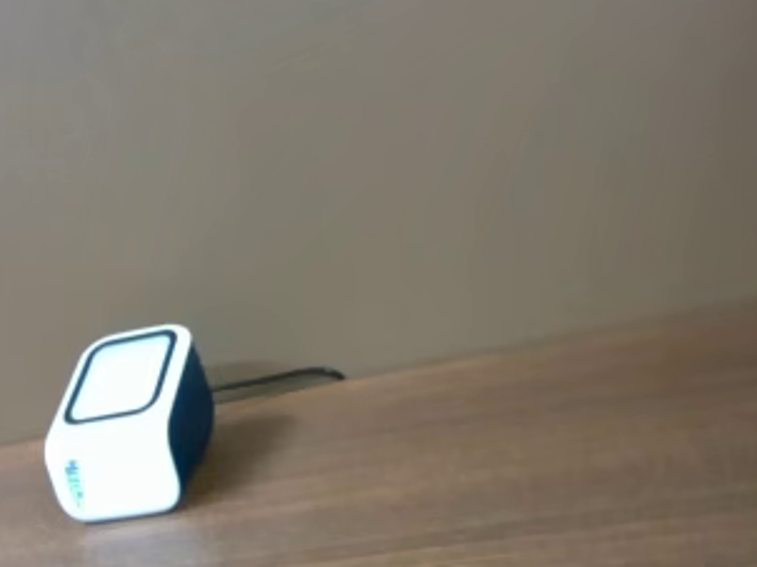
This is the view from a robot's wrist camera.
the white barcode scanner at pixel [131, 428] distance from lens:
51.0 cm
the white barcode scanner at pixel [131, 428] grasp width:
11.5 cm
